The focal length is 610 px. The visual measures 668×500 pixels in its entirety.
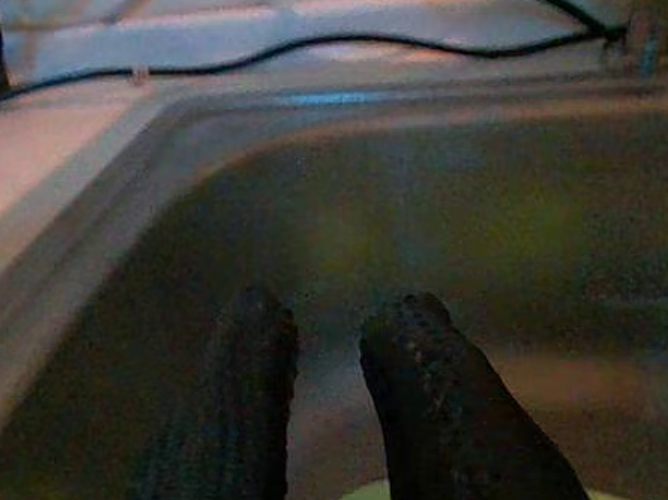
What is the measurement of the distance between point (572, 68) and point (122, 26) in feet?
0.906

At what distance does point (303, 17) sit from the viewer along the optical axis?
1.234 feet

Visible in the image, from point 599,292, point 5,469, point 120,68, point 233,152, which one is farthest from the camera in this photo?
point 120,68

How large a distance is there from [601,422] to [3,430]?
0.298m

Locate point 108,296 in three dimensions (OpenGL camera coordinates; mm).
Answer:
(-78, -16, -201)

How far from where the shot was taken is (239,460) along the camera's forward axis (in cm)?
6.2

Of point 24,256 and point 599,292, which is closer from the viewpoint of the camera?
point 24,256

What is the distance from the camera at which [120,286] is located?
0.208 metres

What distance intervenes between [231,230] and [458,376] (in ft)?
0.703

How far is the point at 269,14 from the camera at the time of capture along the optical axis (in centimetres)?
37.8

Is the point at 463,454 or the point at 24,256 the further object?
the point at 24,256

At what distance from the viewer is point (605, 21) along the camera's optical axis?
1.138 feet

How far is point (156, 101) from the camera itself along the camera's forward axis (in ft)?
1.143

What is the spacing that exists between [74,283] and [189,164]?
3.93 inches

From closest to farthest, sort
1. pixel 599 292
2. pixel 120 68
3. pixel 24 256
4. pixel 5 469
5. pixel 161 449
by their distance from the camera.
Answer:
pixel 161 449 → pixel 5 469 → pixel 24 256 → pixel 599 292 → pixel 120 68

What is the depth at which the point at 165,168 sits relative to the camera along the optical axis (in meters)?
0.271

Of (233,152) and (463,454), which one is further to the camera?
(233,152)

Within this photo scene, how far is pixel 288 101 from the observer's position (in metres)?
0.326

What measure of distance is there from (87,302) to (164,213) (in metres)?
0.062

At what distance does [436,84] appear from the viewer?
326mm

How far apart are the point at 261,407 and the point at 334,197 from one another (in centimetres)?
24.3

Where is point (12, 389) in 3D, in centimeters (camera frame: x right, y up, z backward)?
(-8.7, -3.8, -15.4)

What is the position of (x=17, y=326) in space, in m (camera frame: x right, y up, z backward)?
(-0.095, -0.023, -0.173)
